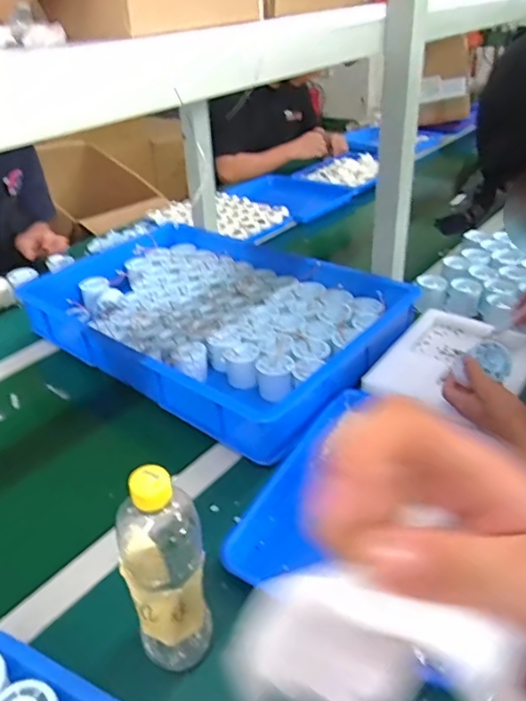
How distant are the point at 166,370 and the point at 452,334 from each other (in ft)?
1.61

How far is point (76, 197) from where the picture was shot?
1.98m

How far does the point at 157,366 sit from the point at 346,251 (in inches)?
50.51

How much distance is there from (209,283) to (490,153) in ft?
1.86

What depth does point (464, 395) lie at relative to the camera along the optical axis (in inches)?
27.95

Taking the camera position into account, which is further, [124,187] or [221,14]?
[124,187]

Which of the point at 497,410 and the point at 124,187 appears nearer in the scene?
the point at 497,410

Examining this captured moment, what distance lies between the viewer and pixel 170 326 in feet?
2.96

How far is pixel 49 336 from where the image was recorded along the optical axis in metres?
0.96

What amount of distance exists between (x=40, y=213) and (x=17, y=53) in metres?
0.98

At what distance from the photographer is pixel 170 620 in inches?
18.47

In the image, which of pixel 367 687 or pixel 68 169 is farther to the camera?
pixel 68 169

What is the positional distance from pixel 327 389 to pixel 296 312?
0.15 meters

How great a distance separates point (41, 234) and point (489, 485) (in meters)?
1.20

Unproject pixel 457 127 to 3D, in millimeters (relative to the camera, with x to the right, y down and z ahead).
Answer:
(671, -777, 1931)

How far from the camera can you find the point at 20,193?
4.573 feet

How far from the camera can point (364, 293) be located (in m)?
0.96

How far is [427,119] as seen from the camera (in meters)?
2.31

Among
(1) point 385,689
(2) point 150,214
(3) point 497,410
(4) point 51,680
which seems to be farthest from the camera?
(2) point 150,214

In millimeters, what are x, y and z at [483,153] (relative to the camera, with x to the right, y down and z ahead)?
(243, -220, 622)

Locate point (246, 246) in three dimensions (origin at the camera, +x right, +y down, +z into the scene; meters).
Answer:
(-0.035, -0.207, 1.079)

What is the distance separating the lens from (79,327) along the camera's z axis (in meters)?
0.86

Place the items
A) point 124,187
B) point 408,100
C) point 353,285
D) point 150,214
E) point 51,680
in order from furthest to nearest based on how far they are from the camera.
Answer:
1. point 124,187
2. point 150,214
3. point 353,285
4. point 408,100
5. point 51,680
